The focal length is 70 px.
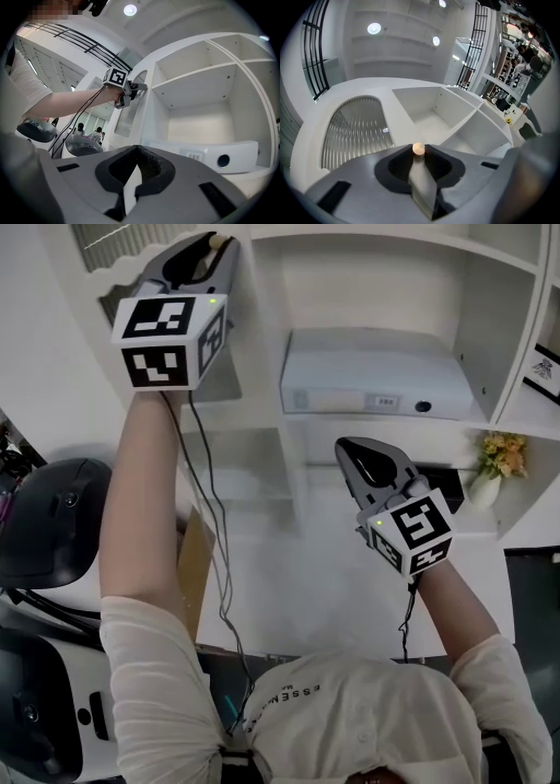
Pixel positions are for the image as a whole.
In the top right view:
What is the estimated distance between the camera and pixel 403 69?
4.009m

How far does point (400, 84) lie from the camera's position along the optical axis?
111.7cm

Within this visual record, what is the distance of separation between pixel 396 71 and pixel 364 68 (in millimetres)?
2007

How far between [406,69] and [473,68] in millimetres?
4435

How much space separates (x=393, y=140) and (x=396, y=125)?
37mm

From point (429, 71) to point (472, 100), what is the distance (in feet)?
17.813

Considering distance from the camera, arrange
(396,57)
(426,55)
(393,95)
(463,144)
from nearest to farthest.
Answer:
(393,95)
(463,144)
(396,57)
(426,55)

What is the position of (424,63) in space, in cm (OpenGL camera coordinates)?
(36.1, 366.4, -431.1)

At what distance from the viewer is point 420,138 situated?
137 millimetres

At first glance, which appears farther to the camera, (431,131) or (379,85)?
(379,85)

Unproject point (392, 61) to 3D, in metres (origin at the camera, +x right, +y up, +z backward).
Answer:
(-1.683, 3.124, -3.340)

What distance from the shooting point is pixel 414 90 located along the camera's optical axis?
39.2 cm

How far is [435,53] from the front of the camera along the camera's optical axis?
3912 mm

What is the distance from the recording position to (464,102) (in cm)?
37.6

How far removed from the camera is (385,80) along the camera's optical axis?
1.231 m

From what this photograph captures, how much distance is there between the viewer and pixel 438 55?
397.4cm
